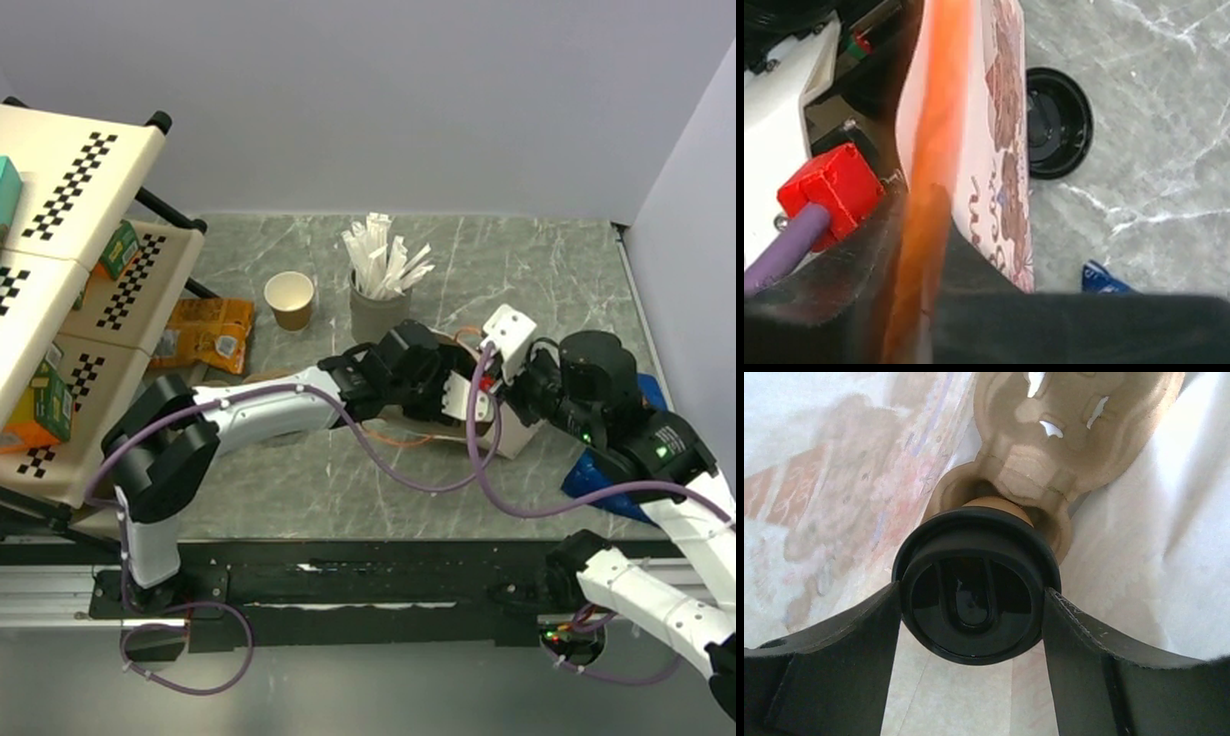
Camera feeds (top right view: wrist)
1. how much further does the gripper need to advance to be level with the loose black lid at x=1057, y=122
(in metres)
0.218
2. In this picture, the loose black lid at x=1057, y=122 is left of the gripper or right?
right
